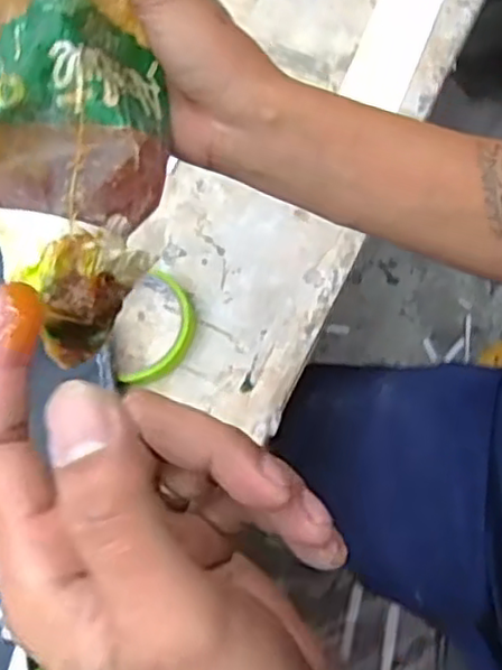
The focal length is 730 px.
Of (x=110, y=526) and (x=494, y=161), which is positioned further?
(x=494, y=161)

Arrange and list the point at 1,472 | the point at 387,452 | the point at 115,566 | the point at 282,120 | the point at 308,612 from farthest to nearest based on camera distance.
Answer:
1. the point at 308,612
2. the point at 387,452
3. the point at 282,120
4. the point at 1,472
5. the point at 115,566

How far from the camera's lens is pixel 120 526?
0.620ft

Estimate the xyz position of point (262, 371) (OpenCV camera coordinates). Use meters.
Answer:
(0.010, 0.024, 0.555)

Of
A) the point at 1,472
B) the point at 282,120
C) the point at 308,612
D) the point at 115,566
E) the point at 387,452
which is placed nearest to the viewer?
the point at 115,566

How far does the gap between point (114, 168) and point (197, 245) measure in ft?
1.001

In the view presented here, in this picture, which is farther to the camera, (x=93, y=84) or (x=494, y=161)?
(x=494, y=161)

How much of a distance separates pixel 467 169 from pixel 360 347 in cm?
80.2

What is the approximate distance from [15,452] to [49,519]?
0.023 metres

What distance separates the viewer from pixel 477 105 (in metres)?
1.169

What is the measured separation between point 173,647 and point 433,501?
35.2 centimetres

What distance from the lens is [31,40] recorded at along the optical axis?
0.283 metres

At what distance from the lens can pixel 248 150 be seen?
32.4cm

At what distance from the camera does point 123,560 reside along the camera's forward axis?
18.8 cm

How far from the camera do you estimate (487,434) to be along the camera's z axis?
0.516 m

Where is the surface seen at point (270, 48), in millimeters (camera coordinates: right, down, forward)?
(16, -265, 640)

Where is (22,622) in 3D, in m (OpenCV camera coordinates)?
(-0.057, 0.071, 0.214)

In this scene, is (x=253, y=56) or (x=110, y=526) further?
(x=253, y=56)

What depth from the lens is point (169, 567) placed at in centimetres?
19.2

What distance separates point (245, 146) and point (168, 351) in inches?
10.77

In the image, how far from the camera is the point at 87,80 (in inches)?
11.24

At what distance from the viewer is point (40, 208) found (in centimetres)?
29.3

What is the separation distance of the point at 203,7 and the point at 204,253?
30.1 cm
